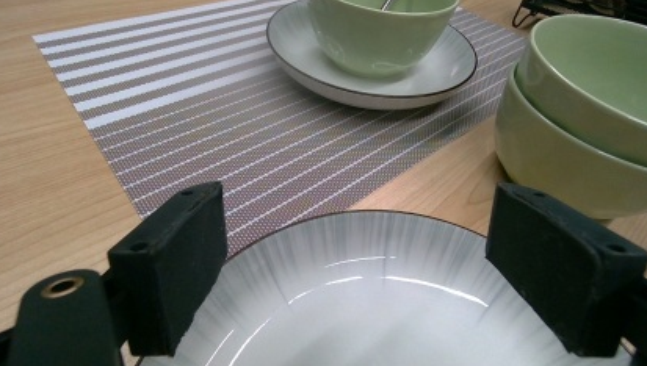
Can you tell if the spot at pixel column 400, row 139 is more than 60 centimeters away from the camera?

nope

I'm trying to tell which is farther from the camera, the spot at pixel column 625, row 294 or the spot at pixel column 334, row 247. Reply in plain English.

The spot at pixel column 334, row 247 is farther.

The spot at pixel column 456, row 49 is it farther from camera than the spot at pixel column 32, row 96?

yep

Give me the range from the camera to the spot at pixel column 85, row 53. [cm] Reply in plain English.

Looks like 28.5 centimeters.

